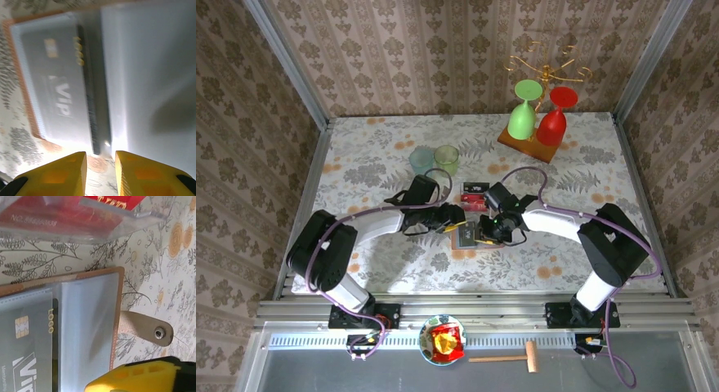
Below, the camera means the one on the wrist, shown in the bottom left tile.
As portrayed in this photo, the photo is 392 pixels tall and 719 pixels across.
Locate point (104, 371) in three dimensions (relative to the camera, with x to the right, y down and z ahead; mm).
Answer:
(5, 67, 208)

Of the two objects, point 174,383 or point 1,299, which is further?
point 174,383

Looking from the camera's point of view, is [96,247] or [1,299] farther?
[96,247]

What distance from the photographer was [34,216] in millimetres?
104

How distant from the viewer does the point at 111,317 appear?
7.81 inches

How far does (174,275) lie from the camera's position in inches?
12.90

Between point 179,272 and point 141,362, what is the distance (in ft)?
0.62

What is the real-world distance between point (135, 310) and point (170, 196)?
11.8 centimetres

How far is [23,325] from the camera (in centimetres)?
12.3

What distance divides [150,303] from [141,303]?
21 millimetres

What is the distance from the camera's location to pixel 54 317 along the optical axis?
0.14m

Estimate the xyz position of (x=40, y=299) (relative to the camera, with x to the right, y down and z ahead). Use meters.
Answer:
(-0.031, 0.003, 0.130)

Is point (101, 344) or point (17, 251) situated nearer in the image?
point (17, 251)

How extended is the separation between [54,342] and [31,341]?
0.02m

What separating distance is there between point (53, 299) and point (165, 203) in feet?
0.57

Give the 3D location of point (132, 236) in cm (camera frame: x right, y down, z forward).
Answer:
(2.8, -4.8, 21.8)

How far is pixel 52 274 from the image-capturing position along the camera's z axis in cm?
14.9

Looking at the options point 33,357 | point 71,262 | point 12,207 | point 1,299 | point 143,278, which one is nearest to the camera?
point 12,207

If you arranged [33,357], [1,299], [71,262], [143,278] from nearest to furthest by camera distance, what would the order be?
[1,299] → [33,357] → [71,262] → [143,278]

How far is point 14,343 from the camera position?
4.74 inches

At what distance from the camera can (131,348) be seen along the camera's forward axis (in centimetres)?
26.9

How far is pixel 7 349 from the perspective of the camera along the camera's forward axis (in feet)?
0.38
